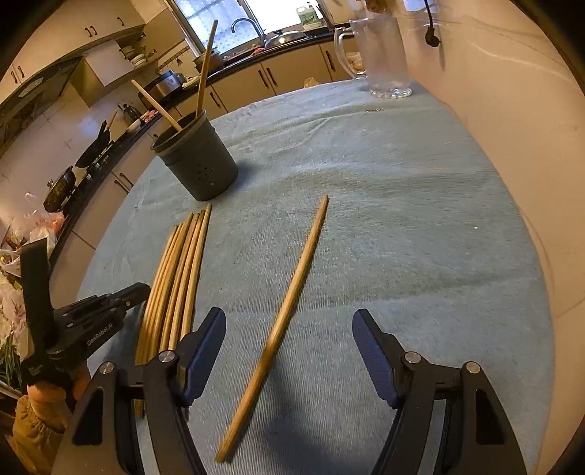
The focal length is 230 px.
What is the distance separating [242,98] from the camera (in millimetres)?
1184

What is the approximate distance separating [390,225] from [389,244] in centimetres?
1.7

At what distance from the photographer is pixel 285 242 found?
0.622ft

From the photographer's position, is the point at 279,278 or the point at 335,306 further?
the point at 279,278

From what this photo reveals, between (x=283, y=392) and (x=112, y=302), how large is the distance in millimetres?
181

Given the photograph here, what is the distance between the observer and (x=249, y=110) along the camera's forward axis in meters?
0.43

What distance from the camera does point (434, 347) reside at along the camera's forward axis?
106 mm

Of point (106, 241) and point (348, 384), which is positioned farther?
point (106, 241)

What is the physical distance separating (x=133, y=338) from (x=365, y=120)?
1.302 feet

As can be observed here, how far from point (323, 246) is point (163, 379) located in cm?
14.3

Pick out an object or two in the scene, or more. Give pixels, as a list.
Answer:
- bright window (223, 22)

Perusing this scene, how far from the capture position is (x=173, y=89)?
1.14 m

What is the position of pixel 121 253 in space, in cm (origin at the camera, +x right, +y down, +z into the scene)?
(-28.2, 0.2, 30.5)

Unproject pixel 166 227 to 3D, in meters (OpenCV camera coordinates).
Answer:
(-0.170, -0.034, 0.280)

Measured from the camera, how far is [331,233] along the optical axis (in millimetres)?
178

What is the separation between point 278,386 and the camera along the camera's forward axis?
0.13 meters

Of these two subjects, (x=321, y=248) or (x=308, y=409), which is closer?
(x=308, y=409)

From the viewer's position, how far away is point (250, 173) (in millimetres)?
270
